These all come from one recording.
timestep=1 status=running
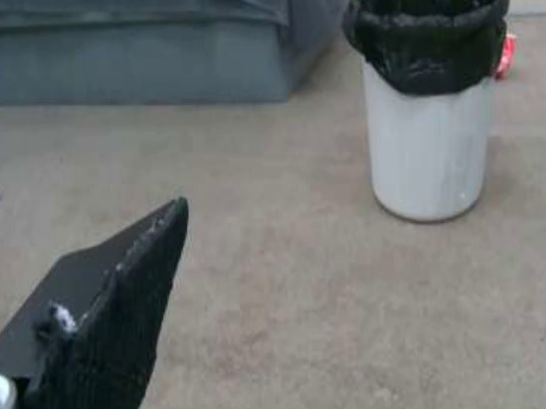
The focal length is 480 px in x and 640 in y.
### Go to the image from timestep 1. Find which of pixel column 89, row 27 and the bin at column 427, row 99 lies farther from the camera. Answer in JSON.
{"result": "pixel column 89, row 27"}

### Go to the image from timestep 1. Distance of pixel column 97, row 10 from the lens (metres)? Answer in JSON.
{"result_m": 1.32}

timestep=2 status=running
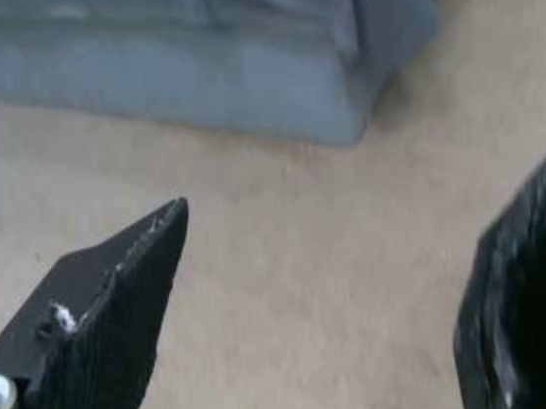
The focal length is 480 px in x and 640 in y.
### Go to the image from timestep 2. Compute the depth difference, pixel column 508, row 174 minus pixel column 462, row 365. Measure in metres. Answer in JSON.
{"result_m": 0.40}

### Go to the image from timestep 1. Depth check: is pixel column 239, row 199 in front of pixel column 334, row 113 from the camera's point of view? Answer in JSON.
{"result": true}

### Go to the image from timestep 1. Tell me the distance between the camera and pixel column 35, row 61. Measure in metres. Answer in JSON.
{"result_m": 1.47}

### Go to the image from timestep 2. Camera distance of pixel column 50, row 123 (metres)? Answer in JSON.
{"result_m": 1.09}

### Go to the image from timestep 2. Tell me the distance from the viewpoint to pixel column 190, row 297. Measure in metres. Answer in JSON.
{"result_m": 0.69}

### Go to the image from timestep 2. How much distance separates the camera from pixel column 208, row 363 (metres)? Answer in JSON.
{"result_m": 0.61}

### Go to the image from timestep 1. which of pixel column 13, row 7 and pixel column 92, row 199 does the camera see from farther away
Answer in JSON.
{"result": "pixel column 13, row 7"}

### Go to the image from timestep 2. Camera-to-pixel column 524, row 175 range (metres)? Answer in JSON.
{"result_m": 0.63}

